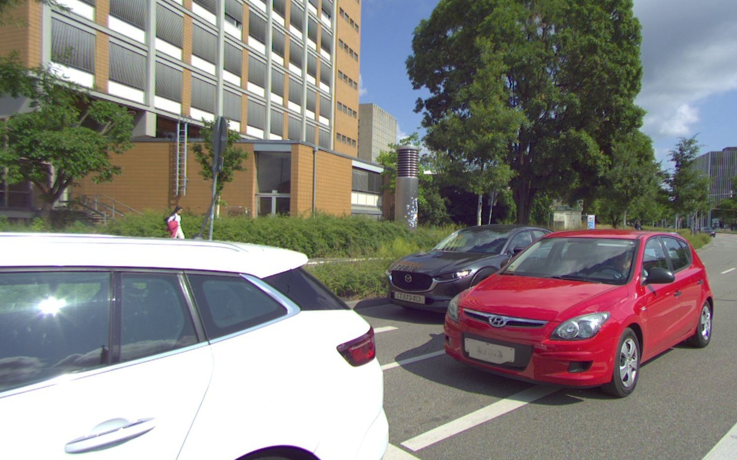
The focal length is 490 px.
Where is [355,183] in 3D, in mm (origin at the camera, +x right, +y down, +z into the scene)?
(-833, -2886, 31315)

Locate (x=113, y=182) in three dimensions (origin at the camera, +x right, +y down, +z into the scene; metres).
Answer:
(-14.09, -2.53, 27.25)

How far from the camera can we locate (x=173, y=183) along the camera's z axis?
2634cm

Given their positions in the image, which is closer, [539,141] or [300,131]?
[539,141]

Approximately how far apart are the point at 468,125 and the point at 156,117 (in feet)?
84.2

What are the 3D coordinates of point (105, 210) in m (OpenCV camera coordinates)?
(-14.60, -1.04, 27.37)

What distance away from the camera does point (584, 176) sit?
33983 millimetres

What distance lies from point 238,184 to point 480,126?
15862mm

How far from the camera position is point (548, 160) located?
103ft

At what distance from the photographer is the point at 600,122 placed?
29168 mm

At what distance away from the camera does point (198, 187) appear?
1021 inches

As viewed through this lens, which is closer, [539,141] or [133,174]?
[133,174]

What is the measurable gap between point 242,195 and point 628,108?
23.4 metres

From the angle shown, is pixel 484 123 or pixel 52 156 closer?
pixel 484 123

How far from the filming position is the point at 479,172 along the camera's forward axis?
13.3 m

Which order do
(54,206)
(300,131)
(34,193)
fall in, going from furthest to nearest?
1. (300,131)
2. (54,206)
3. (34,193)

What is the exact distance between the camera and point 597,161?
2935cm

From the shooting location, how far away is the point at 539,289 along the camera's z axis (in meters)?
4.59

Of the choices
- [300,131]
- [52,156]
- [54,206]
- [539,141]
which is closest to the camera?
[52,156]

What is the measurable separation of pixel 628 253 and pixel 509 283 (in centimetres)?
167

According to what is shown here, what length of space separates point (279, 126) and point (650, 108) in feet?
100

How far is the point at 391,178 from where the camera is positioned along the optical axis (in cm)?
2375

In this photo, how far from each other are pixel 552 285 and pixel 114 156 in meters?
27.9
